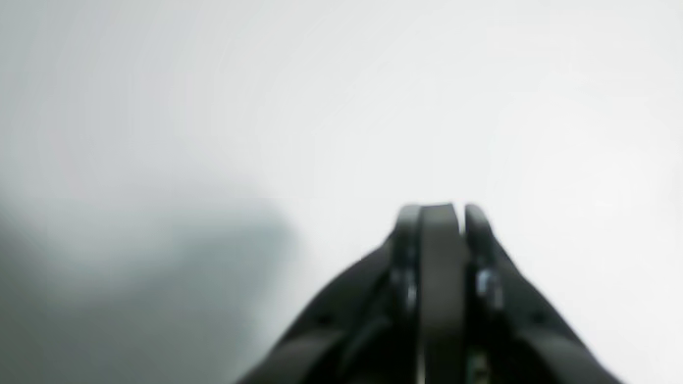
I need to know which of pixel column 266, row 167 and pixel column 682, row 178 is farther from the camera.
pixel column 266, row 167
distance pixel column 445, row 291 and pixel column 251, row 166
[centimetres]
around 12.7cm
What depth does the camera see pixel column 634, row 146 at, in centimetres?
around 17.8cm
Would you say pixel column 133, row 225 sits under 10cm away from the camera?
no
